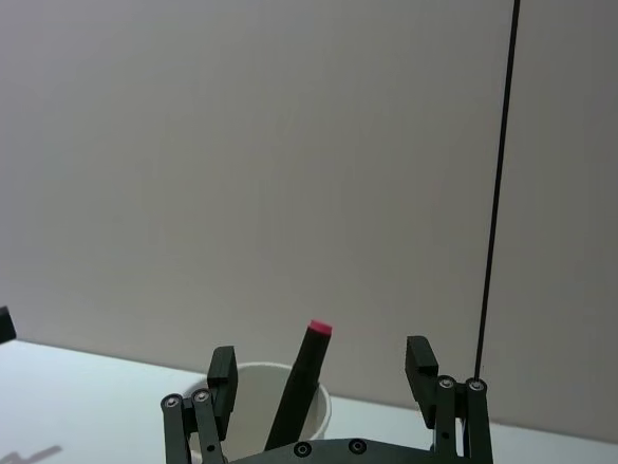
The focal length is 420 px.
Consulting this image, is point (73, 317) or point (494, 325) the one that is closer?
point (494, 325)

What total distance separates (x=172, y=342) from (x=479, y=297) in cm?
32.8

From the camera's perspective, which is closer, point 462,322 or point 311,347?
point 311,347

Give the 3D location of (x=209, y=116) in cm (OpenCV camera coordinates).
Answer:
(-9.3, -10.8, 38.9)

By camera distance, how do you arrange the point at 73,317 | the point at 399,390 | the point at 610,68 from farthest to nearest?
the point at 73,317
the point at 399,390
the point at 610,68

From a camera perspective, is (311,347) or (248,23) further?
(248,23)

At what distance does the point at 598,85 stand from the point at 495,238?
0.135 meters

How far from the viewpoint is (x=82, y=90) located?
16.47 inches

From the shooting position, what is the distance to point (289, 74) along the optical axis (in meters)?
0.360

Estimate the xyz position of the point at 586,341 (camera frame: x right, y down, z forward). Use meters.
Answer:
(0.236, 0.093, 0.348)

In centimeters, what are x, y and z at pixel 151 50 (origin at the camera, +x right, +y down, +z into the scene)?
(-14.7, -17.1, 38.8)

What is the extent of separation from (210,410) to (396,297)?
0.889 feet

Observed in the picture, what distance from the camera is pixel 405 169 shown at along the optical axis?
0.354m

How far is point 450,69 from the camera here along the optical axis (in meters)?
0.326

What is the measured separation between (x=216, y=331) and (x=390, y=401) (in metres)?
0.194

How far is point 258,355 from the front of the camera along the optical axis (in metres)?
0.441

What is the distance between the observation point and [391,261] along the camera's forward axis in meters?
0.377

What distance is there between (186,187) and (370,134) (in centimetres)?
18.8

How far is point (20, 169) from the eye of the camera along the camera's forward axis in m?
0.465

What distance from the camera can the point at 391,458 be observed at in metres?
0.103

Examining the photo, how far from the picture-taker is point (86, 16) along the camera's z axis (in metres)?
0.396

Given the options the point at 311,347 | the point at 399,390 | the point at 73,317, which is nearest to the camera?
the point at 311,347

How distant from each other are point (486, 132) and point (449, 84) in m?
0.049
